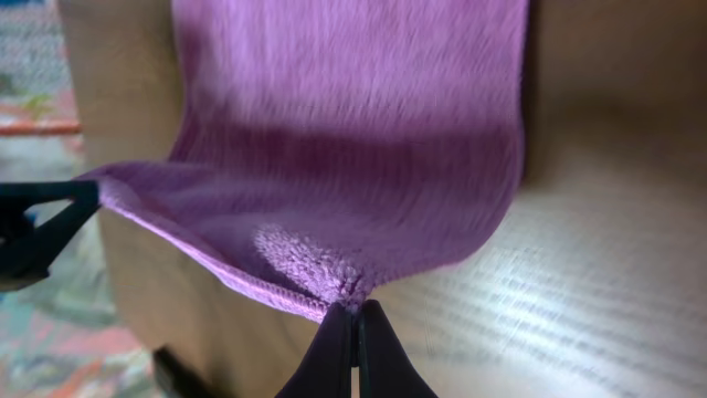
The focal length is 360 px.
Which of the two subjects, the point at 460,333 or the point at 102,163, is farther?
the point at 102,163

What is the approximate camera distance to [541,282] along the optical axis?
0.456ft

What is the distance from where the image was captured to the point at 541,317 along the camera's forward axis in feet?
0.47

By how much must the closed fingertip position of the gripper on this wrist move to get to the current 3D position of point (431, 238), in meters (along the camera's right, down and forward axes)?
(0.036, -0.017, 0.063)

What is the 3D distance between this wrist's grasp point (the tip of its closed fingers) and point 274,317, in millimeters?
221

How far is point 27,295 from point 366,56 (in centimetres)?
121.4

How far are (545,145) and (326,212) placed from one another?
0.361 feet

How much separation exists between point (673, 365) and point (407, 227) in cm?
10.3

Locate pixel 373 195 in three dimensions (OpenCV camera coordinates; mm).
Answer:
(12, -1, 187)

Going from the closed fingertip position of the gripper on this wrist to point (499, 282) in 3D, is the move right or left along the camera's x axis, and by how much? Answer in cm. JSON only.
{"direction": "right", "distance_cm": 6.4}

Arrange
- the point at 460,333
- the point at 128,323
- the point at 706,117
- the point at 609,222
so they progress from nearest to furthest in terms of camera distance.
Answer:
the point at 706,117 < the point at 609,222 < the point at 460,333 < the point at 128,323

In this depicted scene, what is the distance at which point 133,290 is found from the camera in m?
0.65

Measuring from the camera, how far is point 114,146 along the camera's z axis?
553 mm

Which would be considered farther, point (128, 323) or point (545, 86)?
point (128, 323)

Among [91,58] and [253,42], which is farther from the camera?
[91,58]

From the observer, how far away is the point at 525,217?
139 millimetres

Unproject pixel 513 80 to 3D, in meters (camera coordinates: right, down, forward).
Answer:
(0.061, -0.044, 0.134)

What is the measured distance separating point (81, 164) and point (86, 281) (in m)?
0.34

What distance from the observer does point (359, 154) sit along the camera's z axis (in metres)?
0.19

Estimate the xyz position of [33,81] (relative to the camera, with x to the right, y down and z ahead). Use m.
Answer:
(-0.791, -0.290, 0.888)

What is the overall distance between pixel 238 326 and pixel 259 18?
0.28 m

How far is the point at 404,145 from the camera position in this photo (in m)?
0.17

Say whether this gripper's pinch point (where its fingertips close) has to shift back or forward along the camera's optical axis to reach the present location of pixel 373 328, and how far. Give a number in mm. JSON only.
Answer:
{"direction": "back", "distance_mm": 19}

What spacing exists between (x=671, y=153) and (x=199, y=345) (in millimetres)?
484

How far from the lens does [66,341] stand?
1021 millimetres

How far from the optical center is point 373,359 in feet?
0.21

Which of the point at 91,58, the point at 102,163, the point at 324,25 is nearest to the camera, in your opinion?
the point at 324,25
